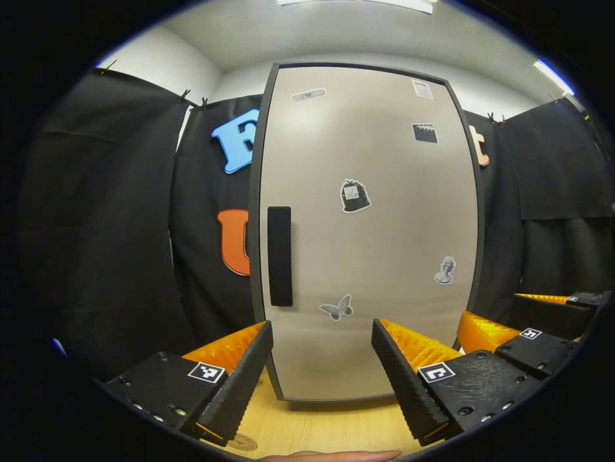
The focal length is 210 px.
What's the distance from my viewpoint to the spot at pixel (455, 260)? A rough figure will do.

It's roughly 25 centimetres from the lens.

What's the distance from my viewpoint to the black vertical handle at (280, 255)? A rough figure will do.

It's roughly 25 centimetres from the lens.

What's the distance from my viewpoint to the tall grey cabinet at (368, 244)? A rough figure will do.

It's roughly 27 centimetres from the lens.

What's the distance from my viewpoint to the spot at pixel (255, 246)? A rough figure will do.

It's roughly 29 centimetres from the lens.

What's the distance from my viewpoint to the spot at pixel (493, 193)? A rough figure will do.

It's roughly 68 centimetres from the lens.

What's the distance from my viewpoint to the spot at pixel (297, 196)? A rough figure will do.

It's roughly 28 centimetres from the lens.

